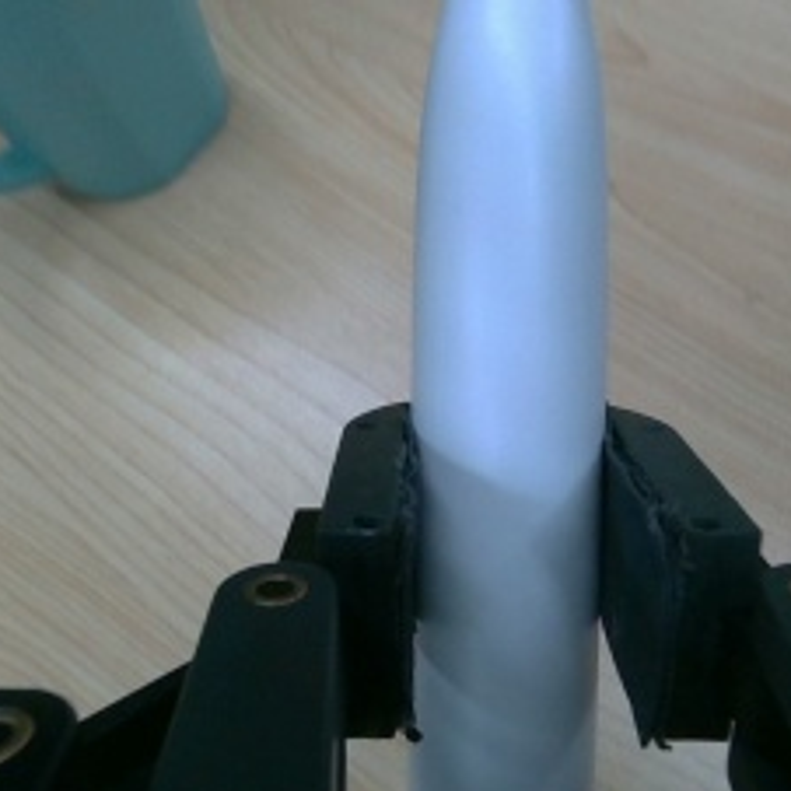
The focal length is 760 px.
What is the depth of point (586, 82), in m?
0.09
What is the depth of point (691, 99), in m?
0.25
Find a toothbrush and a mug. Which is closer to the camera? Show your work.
Toothbrush: pixel (509, 285), depth ≈ 8.6 cm
Mug: pixel (71, 85), depth ≈ 21.9 cm
Comparison: 8.6 < 21.9
Answer: toothbrush
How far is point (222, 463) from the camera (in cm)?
22.2
